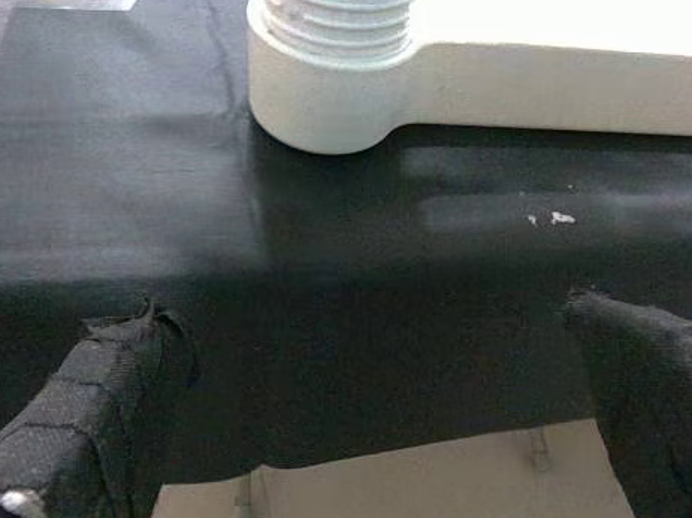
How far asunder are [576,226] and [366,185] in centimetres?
7.7

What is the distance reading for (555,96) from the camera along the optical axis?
0.765ft

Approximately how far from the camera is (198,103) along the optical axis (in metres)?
0.24

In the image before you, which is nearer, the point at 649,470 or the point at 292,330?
the point at 649,470

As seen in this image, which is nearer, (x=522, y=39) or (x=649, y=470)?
(x=649, y=470)

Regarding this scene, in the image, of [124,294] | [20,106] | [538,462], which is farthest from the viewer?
[538,462]

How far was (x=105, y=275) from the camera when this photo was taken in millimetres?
185

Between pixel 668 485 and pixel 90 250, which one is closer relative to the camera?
pixel 668 485

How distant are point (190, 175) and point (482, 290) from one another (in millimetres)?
110

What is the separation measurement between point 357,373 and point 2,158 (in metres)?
0.14

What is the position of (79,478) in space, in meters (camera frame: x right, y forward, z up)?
(-0.028, 0.064, -0.023)

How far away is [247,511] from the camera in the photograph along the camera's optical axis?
77.2 centimetres

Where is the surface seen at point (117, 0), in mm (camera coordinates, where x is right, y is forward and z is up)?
(-105, 281, 118)

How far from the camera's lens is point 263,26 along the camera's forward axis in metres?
0.20

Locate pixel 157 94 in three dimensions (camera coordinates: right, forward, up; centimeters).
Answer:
(-7.4, 24.2, 6.5)

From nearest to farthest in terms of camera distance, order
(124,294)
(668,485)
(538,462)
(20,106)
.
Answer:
(668,485) < (124,294) < (20,106) < (538,462)

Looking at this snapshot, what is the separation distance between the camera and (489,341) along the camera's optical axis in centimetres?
23.1

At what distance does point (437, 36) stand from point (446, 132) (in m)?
0.05

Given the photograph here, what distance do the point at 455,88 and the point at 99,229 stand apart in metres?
0.13

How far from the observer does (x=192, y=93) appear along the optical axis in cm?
24.5

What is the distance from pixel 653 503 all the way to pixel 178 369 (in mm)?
71

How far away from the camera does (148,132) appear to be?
8.95 inches

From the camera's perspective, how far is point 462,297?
214 millimetres
